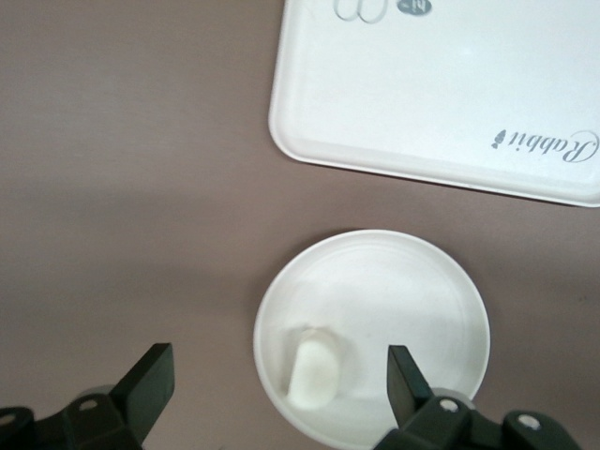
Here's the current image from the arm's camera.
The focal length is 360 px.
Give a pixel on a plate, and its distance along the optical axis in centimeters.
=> (412, 300), 32 centimeters
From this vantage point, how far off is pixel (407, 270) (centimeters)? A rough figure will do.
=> 32 centimeters
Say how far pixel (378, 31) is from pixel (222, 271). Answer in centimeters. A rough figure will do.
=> 24 centimeters
